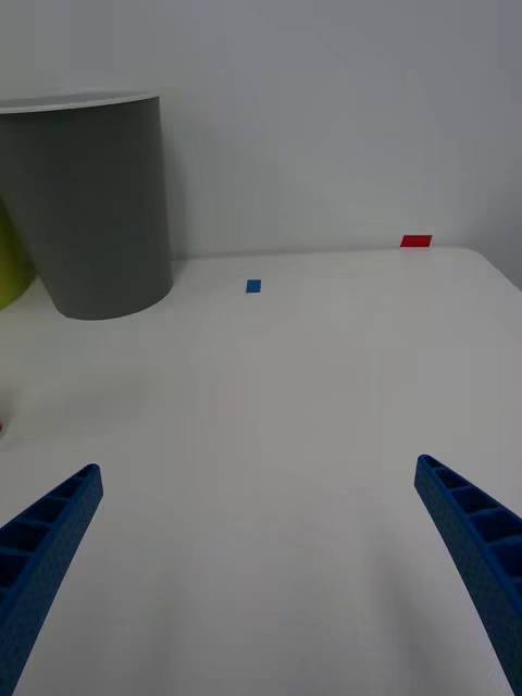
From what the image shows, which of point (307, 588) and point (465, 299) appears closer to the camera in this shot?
point (307, 588)

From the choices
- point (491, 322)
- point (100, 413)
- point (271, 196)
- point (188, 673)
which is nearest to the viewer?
point (188, 673)

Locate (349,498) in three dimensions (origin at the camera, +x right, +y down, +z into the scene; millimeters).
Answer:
(65, 102, 296)

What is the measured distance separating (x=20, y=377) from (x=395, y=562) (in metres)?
0.382

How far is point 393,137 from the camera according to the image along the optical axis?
1.851ft

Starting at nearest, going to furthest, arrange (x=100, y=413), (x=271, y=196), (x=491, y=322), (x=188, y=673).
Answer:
(x=188, y=673)
(x=100, y=413)
(x=491, y=322)
(x=271, y=196)

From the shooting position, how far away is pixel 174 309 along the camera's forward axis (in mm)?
533

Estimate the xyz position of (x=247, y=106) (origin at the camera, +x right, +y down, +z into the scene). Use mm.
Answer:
(-12, -313, 542)

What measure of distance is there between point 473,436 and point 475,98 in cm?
44.9

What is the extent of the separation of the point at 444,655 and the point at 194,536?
15.4 centimetres

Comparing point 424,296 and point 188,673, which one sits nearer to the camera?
point 188,673

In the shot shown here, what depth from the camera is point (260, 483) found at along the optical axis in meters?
0.311

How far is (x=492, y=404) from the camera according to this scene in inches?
14.45

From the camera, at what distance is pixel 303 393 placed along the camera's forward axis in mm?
392

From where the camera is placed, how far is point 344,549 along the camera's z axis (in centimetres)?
26.6

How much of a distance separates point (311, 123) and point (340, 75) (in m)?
0.063

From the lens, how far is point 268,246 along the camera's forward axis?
25.94 inches

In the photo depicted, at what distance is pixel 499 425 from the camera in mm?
345

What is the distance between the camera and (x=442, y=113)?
21.50 inches

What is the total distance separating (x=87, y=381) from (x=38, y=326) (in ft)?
0.485

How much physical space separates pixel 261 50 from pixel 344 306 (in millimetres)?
322

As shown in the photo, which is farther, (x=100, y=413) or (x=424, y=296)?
(x=424, y=296)

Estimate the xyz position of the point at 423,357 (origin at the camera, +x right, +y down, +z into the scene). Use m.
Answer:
(0.167, 0.006, 0.427)
